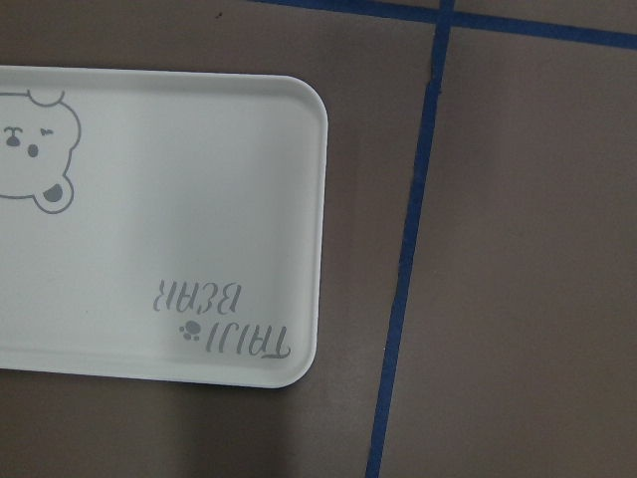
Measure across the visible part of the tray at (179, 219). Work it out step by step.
True size ≈ 22.5 cm
Edge pixels: (153, 379), (164, 73)
Size in pixels = √((164 − 153)² + (379 − 73)²) = 306 px
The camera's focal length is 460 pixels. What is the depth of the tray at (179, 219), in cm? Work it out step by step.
Depth = focal length × true size / size in pixels = 460 × 22.5 / 306 = 33.8 cm
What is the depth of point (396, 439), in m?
0.347
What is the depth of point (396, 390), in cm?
34.4
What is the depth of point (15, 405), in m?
0.357
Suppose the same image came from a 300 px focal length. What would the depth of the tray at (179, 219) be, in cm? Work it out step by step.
Depth = focal length × true size / size in pixels = 300 × 22.5 / 306 = 22.1 cm
